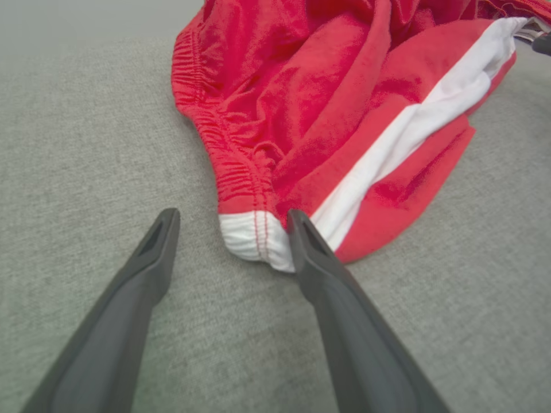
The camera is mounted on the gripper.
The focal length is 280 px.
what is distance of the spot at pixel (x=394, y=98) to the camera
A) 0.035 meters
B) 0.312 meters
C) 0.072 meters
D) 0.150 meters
D
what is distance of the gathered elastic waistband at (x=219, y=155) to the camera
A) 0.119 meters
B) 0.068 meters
A
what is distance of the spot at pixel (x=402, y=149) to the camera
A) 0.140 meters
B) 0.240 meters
A
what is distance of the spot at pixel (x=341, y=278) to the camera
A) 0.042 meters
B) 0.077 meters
B
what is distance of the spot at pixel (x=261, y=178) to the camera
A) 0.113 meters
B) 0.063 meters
A
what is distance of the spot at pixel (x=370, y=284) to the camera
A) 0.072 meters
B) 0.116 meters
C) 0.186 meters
B
